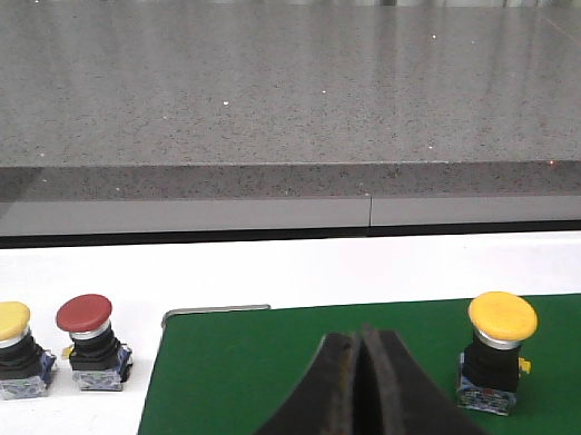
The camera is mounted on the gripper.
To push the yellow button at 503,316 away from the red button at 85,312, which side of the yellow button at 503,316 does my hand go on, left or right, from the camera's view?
left
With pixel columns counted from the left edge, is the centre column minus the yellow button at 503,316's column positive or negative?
negative
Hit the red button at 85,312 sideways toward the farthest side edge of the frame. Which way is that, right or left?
right
